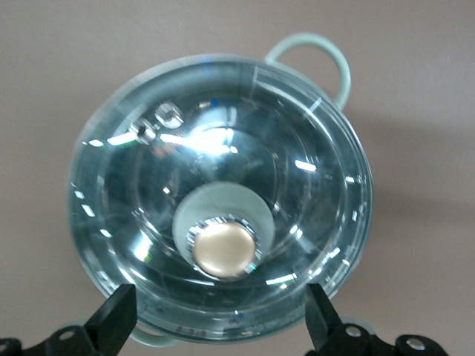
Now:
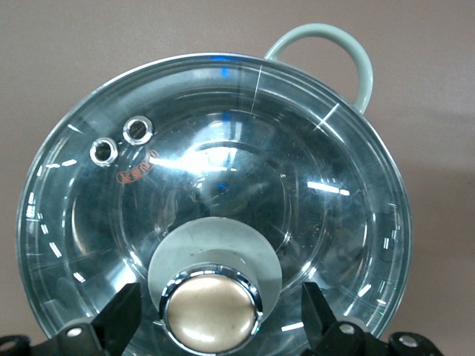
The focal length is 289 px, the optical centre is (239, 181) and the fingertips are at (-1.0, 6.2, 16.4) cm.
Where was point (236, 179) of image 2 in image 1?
[239, 156]
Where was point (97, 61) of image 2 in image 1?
[115, 48]
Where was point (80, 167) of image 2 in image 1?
[120, 143]
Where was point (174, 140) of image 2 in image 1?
[190, 121]
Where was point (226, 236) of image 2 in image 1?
[235, 197]
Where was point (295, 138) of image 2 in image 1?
[286, 124]
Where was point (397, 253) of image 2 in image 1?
[360, 224]
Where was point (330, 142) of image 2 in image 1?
[314, 129]
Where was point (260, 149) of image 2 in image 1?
[257, 132]
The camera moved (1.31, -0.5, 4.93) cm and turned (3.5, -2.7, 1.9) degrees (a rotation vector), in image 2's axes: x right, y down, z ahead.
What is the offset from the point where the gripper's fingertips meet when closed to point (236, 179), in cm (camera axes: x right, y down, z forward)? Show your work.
Match in image 1: (239, 156)
Lens distortion: small
With the camera's turn undone = (239, 156) rotated by (-3.5, 2.7, -1.9) degrees = (252, 173)
Shift in x = 252 − 236 = 16 px
Pixels from centre = 252 − 239 = 13 px
Depth = (focal length × move right − pixels from centre × move ahead) ÷ shift = (289 × 1.31 − 13 × 4.93) ÷ 16 = (378.59 − 64.09) ÷ 16 = 314.5 ÷ 16 = 19.7 cm
Right of the camera = (x − centre x) × depth ÷ focal length = (236 − 239) × 19.7 ÷ 289 = -0.2 cm
Down from the camera = (y − centre y) × depth ÷ focal length = (179 − 181) × 19.7 ÷ 289 = -0.1 cm
From the fingertips = (right, down, depth) − fingertips = (-0.2, -0.1, 19.7) − (-1.0, 6.2, 16.4) = (0.8, -6.3, 3.3) cm
Between the fingers? no
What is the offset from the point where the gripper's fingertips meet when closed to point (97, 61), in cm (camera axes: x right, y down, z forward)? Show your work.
Match in image 1: (115, 48)
Lens distortion: small
With the camera's turn undone = (115, 48) rotated by (-3.5, 2.7, -1.9) degrees = (130, 75)
Shift in x = 130 − 97 = 33 px
Pixels from centre = 130 − 239 = -109 px
Depth = (focal length × move right − pixels from centre × move ahead) ÷ shift = (289 × 1.31 − (-109) × 4.93) ÷ 33 = (378.59 − (-537.37)) ÷ 33 = 915.96 ÷ 33 = 27.8 cm
Right of the camera ≈ -13.9 cm
Down from the camera ≈ -11.6 cm
From the fingertips = (right, down, depth) − fingertips = (-13.9, -11.6, 27.8) − (-1.0, 6.2, 16.4) = (-12.9, -17.8, 11.4) cm
Between the fingers? no
